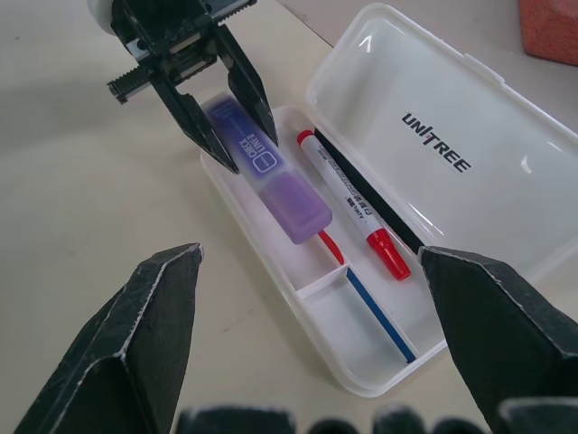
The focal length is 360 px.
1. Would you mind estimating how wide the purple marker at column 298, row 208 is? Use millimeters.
24 millimeters
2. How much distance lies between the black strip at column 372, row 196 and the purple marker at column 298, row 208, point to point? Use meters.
0.07 meters
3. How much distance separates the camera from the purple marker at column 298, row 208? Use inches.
7 inches
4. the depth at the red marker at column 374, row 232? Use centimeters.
22 centimeters
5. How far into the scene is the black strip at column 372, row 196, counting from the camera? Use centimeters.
24 centimeters
